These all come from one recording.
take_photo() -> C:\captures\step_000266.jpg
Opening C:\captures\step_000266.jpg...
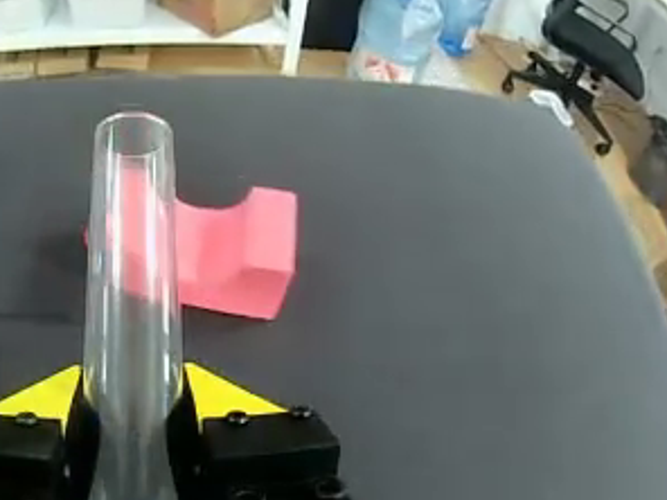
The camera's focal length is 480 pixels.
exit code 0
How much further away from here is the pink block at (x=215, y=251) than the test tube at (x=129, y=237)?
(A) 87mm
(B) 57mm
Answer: (A)
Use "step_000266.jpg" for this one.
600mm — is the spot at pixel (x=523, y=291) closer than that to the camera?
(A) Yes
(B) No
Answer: (A)
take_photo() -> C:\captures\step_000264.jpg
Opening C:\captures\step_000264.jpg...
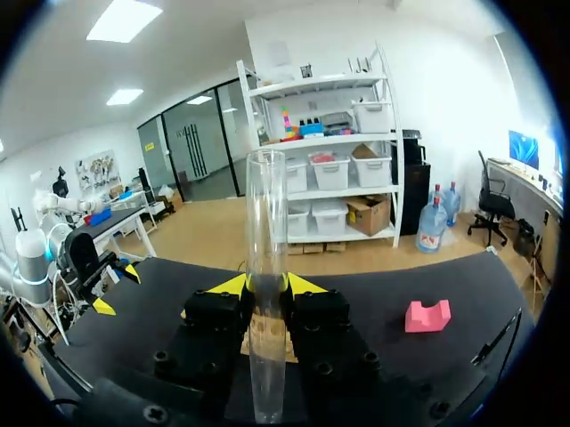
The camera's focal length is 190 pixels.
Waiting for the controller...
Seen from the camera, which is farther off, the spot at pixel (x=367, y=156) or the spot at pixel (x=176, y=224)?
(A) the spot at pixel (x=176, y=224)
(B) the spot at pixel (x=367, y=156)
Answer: (A)
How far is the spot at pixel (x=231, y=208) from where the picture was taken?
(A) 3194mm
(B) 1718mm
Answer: (A)
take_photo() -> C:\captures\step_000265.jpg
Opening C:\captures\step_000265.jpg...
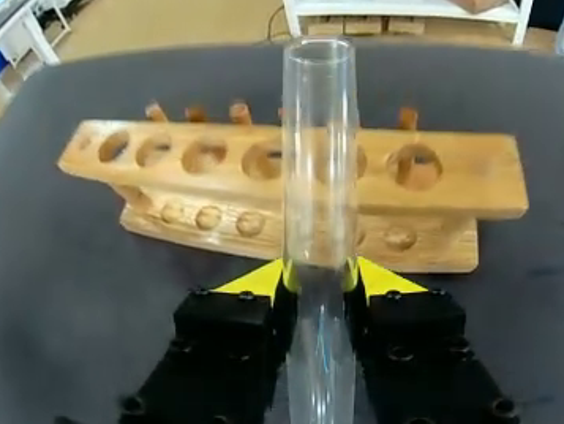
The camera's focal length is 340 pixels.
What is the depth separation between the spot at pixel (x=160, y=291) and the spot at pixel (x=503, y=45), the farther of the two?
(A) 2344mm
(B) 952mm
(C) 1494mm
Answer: (B)
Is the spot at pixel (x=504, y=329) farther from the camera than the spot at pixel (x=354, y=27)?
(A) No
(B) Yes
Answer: (A)
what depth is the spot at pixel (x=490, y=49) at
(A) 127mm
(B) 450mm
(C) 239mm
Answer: (C)
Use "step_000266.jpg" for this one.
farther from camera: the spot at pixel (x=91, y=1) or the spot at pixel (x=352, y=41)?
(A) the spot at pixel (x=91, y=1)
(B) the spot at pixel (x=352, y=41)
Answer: (B)
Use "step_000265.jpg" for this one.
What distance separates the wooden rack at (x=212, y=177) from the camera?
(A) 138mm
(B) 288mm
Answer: (A)
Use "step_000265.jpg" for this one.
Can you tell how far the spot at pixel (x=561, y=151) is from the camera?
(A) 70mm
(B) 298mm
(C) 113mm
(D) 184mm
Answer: (D)
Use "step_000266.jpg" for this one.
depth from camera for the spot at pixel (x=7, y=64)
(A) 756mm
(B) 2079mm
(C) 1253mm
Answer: (C)
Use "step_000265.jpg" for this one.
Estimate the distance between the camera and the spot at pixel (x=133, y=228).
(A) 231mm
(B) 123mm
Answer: (A)
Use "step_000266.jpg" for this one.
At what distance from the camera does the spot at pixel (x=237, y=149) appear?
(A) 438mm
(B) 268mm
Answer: (B)
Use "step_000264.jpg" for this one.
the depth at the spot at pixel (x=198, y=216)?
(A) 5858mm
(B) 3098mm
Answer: (B)
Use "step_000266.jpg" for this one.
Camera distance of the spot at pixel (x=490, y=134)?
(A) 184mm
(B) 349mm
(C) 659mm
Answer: (B)
